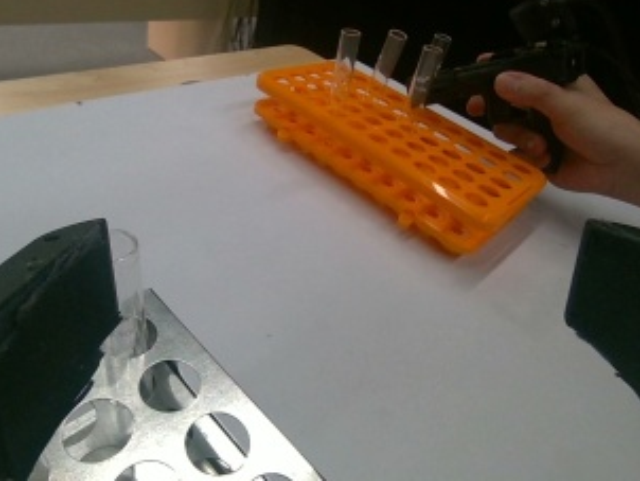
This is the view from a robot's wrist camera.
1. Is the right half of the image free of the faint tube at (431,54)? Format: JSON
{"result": "no"}
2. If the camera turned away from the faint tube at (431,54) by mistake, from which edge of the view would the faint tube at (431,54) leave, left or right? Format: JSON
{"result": "right"}
